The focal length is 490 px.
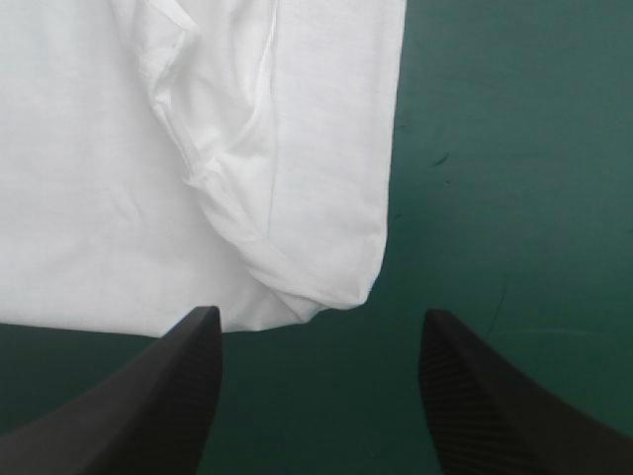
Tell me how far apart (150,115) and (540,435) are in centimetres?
19.2

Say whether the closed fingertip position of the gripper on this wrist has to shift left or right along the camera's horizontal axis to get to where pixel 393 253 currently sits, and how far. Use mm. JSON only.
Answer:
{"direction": "right", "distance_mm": 34}

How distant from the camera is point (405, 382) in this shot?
0.23 meters

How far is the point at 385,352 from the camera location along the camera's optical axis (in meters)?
0.23

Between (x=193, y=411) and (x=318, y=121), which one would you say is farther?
(x=318, y=121)

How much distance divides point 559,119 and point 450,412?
0.15 m

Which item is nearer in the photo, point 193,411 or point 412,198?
point 193,411

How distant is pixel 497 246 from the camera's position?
216mm

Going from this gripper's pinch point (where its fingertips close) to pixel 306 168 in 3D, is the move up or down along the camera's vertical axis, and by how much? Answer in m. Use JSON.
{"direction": "up", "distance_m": 0.052}

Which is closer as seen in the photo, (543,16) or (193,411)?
(193,411)

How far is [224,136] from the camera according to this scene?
21.2cm

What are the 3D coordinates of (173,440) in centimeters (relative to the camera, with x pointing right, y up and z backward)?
(-2.5, -4.1, -8.8)

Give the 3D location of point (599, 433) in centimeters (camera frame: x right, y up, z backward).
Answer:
(4.1, -3.1, -7.0)

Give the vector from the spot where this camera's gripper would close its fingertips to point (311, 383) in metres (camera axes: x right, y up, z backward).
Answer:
(-0.003, -0.048, -0.110)

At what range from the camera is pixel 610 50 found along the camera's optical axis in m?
0.20

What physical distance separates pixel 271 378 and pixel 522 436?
178 mm

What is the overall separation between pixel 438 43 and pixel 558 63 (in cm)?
4.9

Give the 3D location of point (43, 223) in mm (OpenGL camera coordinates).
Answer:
(-123, -4, -223)

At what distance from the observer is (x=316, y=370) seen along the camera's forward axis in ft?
0.76

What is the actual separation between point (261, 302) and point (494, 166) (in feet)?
0.39

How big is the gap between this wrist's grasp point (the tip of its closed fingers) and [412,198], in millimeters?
109

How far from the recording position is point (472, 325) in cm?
22.3

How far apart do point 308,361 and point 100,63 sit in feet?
0.53

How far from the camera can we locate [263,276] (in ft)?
0.72

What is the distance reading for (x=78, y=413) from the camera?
74mm
